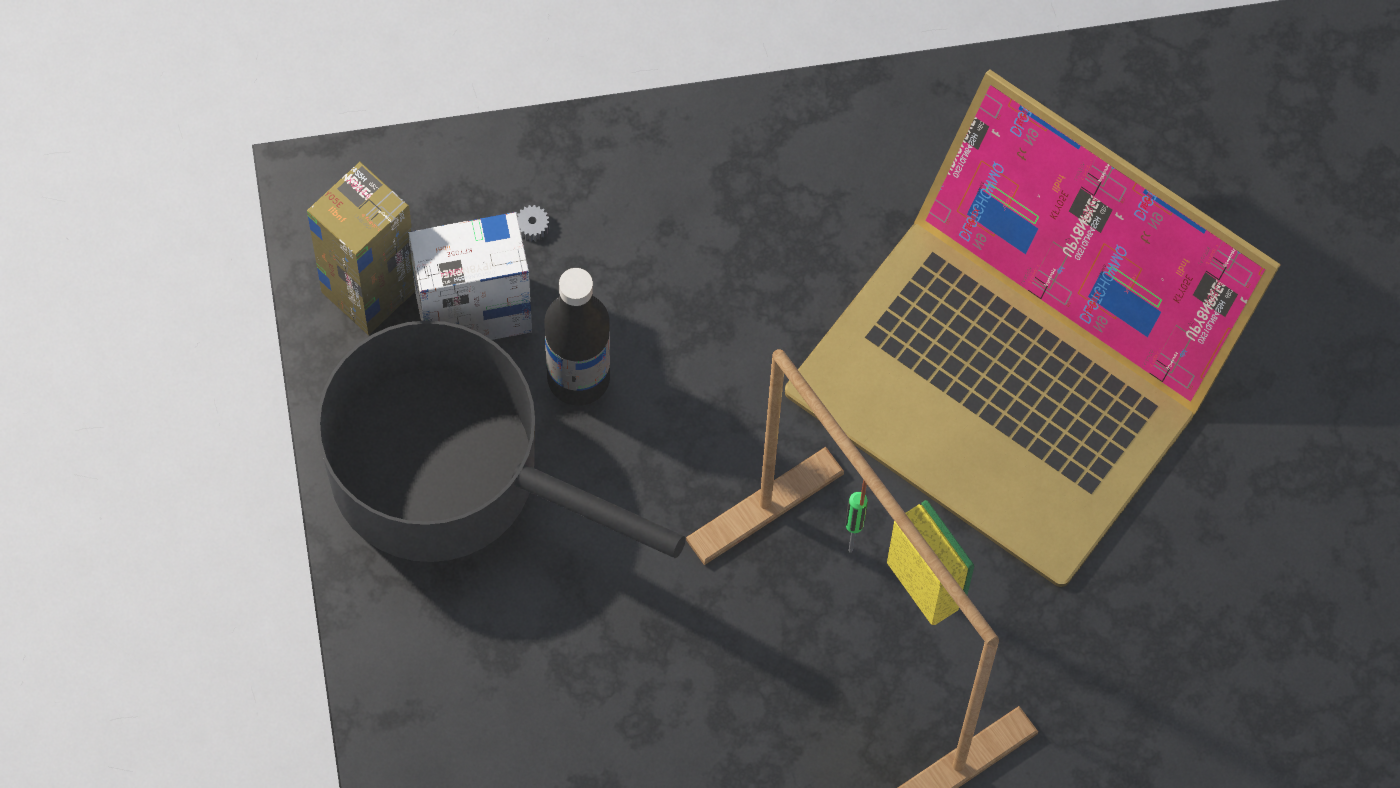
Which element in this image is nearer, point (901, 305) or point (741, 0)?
point (901, 305)

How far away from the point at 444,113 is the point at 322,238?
3.994 ft

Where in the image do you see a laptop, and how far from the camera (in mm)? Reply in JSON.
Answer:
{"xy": [1037, 333], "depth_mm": 3998}

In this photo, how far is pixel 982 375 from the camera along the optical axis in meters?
3.983

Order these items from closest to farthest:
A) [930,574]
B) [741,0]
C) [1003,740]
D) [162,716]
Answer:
[930,574] < [1003,740] < [162,716] < [741,0]

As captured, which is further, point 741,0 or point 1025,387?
point 741,0

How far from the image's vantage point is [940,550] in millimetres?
3541

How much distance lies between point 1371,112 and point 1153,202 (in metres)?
0.344

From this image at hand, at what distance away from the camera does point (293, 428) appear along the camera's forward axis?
13.010ft

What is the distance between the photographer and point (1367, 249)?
4.049 meters

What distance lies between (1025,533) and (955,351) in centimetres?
19.2

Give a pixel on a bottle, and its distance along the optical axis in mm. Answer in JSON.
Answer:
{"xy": [577, 341], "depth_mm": 3838}

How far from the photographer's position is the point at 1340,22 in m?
4.135

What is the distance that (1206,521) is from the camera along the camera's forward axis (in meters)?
3.947

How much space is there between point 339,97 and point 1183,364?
4.815 ft

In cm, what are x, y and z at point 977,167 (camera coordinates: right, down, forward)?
(26.2, -21.4, 396.3)

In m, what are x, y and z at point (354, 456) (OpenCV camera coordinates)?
(-0.325, 0.059, 3.952)

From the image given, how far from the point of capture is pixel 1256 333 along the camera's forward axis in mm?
4016

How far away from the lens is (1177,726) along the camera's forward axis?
387.4 centimetres
